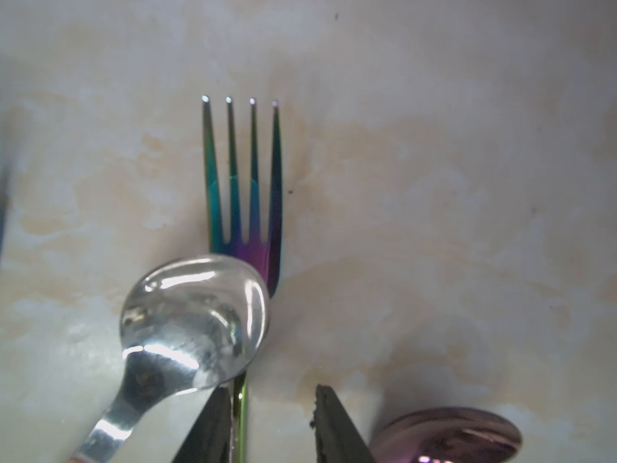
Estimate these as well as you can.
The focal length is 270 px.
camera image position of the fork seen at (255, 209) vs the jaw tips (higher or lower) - higher
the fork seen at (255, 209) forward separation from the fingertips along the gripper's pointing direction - 20 mm
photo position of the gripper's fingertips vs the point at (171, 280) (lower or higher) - lower
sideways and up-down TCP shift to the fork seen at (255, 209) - 8 mm left, 55 mm up
